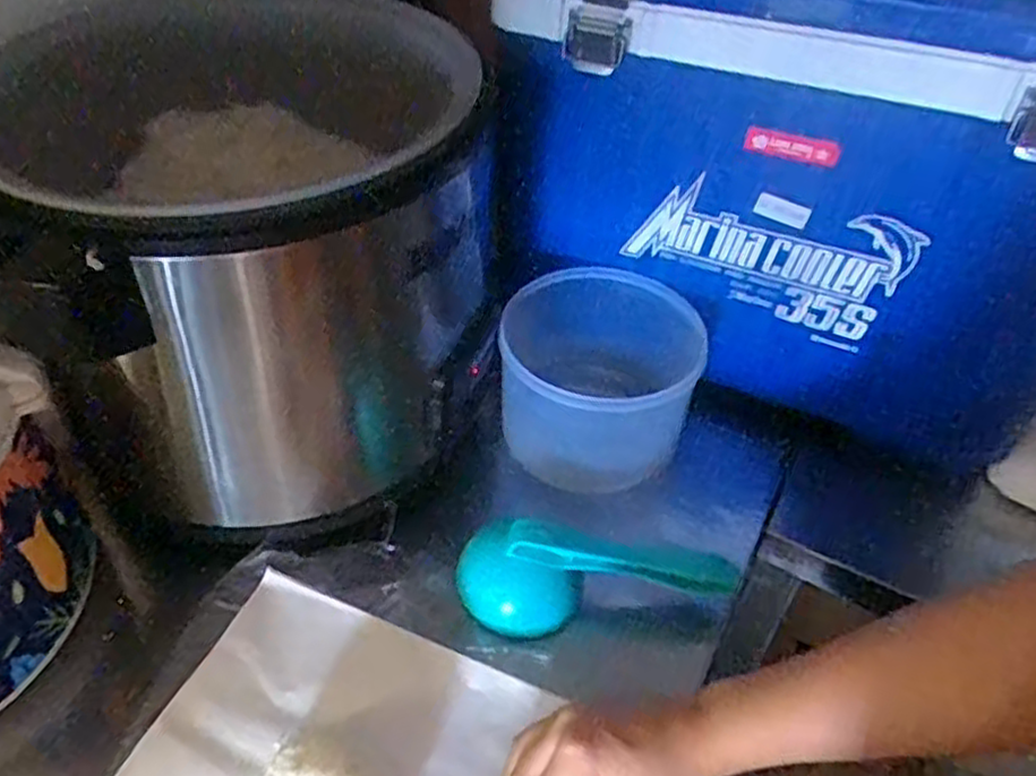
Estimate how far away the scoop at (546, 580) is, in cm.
57.7
